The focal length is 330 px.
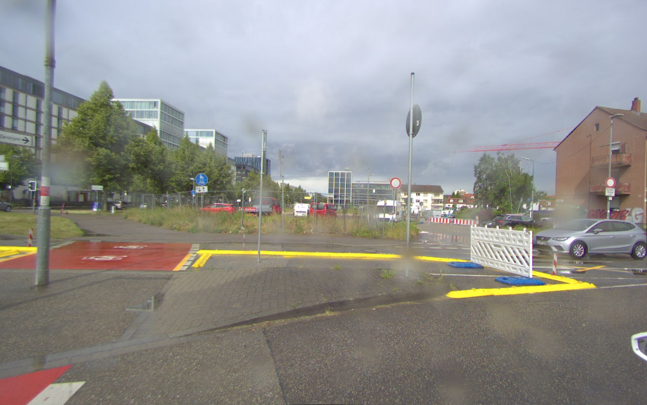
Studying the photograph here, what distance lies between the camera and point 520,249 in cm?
732

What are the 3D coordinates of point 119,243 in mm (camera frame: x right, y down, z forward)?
(-6608, 1182, 10623)

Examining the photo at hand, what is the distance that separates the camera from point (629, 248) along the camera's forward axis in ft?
40.7

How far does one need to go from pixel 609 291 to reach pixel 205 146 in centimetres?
7166

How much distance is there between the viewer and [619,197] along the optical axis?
34.0m

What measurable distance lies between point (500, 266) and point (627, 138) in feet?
123

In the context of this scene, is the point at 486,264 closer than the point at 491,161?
Yes

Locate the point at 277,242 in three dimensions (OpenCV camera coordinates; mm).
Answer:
(-1858, 1381, 12709)

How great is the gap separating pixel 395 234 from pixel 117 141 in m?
36.7

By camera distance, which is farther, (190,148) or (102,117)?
(190,148)

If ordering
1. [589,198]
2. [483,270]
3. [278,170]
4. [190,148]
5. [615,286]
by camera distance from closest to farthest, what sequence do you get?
[615,286]
[483,270]
[278,170]
[589,198]
[190,148]

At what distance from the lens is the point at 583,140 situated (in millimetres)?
37733

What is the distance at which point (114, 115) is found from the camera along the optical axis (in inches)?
1475

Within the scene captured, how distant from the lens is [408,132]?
627 cm

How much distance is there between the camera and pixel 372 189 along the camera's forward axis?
58.1 ft

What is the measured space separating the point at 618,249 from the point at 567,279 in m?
7.45

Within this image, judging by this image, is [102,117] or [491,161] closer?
[102,117]

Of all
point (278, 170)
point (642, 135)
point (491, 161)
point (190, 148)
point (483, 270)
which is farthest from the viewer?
point (491, 161)

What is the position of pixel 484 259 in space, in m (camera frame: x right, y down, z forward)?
(4.09, 1.36, 8.59)

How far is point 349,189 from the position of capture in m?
17.7

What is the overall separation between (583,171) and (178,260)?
44548 mm

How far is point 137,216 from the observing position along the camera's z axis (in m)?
23.0

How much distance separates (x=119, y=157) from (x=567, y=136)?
171 ft
